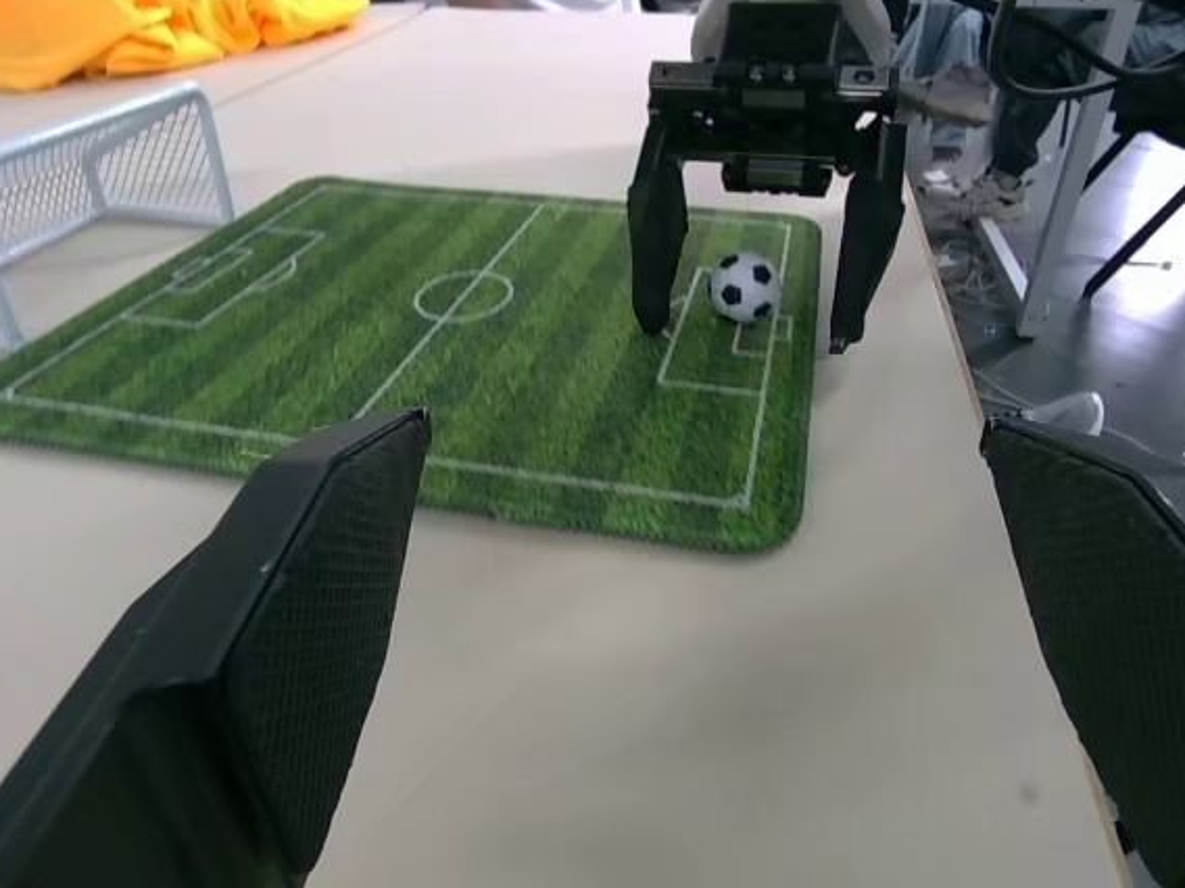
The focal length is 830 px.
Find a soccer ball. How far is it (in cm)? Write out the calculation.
Location: (743, 282)
Endpoints: (710, 288), (781, 288)
Size in pixels = 781 - 710 = 71 px
True size ≈ 2.3 cm
Distance = focal length × true size / size in pixels = 830 × 2.3 / 71 = 26.9 cm
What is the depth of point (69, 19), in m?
0.587
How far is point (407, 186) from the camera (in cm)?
37.5
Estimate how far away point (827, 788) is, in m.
0.130
